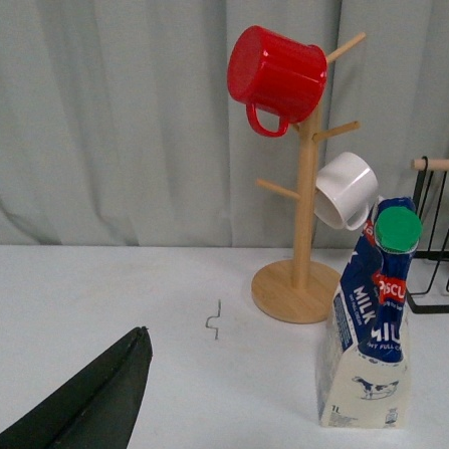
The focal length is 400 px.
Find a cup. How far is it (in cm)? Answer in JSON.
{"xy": [347, 183], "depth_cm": 45.8}
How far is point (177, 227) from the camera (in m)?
0.59
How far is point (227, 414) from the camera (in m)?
0.38
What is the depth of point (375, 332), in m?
0.28
